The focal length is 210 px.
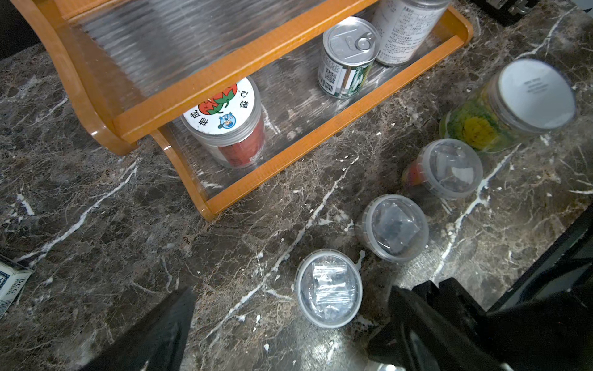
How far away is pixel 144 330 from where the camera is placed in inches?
2.72

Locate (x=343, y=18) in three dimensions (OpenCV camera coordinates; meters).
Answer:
(0.045, -0.131, 0.180)

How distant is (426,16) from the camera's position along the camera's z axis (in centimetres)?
25.9

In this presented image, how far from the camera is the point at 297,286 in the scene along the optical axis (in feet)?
0.676

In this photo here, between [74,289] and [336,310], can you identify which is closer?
[336,310]

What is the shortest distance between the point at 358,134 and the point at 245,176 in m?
0.183

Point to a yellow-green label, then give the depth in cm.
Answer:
(474, 127), 26.7 cm

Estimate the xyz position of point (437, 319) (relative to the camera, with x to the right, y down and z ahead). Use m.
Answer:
(0.051, 0.046, 0.073)

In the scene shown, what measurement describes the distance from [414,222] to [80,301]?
1.347ft

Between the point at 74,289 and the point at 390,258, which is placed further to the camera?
the point at 74,289

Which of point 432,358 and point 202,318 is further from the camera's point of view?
point 202,318

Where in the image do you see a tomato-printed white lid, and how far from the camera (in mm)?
(225, 129), 204 mm

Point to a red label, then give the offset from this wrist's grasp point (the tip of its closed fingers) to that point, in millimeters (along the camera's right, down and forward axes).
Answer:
(415, 174), offset (156, -57, 166)

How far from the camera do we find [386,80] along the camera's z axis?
34.0 centimetres

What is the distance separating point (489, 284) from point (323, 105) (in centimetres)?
32.4

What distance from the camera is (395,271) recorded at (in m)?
0.274

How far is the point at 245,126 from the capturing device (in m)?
0.209

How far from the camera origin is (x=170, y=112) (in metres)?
0.151

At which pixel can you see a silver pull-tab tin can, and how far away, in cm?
(348,57), 26.3 cm

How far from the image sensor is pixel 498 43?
374 millimetres

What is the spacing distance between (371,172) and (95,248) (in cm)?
39.0
